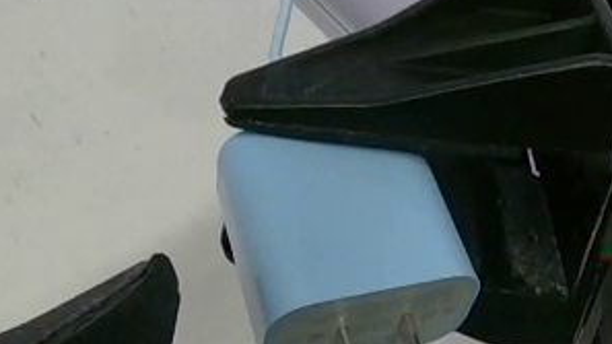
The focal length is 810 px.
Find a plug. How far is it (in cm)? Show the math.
Location: (351, 256)
Opposite edges: (243, 288), (457, 232)
Apparent span = sqrt((457 - 243)^2 + (288 - 232)^2) = 221 px
True span ≈ 4.1 cm
Depth = focal length * true span / apparent span = 810 * 4.1 / 221 = 15.0 cm
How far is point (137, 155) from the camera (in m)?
0.53
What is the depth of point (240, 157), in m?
0.16
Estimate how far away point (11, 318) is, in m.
0.43
